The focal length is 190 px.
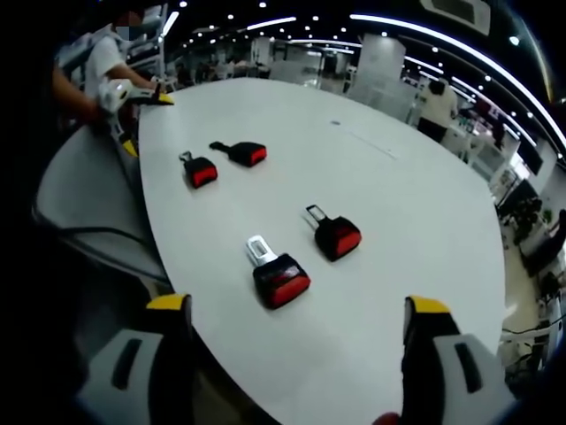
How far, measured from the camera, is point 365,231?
0.268 metres

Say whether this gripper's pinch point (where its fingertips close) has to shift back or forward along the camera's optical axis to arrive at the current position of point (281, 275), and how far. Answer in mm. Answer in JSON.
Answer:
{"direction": "forward", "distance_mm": 58}

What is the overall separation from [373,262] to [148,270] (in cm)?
29.2

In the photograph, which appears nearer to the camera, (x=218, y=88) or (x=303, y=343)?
(x=303, y=343)

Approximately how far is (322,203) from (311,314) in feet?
0.583

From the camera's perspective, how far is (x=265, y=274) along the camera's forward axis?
0.606 ft

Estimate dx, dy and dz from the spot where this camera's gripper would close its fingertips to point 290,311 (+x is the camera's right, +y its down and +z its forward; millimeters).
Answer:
(-2, 40, 59)

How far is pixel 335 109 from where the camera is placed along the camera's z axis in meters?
0.737

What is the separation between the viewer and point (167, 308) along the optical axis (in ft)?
0.247

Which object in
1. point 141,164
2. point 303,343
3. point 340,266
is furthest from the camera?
point 141,164

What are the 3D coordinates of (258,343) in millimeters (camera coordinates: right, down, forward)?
(-31, 129, 156)

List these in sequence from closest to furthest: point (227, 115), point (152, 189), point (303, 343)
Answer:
1. point (303, 343)
2. point (152, 189)
3. point (227, 115)

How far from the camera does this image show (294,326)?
0.173m

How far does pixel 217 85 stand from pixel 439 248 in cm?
170.1

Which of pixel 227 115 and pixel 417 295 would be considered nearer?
pixel 417 295

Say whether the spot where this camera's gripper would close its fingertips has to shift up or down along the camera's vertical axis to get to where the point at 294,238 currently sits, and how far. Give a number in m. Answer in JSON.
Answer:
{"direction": "up", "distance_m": 0.032}

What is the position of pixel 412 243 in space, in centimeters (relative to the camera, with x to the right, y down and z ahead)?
(20.5, 4.4, 25.9)

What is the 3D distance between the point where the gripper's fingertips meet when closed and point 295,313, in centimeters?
7.2

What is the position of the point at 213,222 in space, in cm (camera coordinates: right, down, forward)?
(-10.9, 0.9, 25.5)

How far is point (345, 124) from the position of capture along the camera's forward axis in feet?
1.950

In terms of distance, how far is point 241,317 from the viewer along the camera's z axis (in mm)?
174

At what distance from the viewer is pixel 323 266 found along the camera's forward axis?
225 millimetres

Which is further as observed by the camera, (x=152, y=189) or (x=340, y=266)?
(x=152, y=189)

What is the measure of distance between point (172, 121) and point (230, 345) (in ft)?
2.504

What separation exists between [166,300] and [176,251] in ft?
0.515

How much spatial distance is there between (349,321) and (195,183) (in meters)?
0.309

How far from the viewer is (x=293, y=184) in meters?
0.327
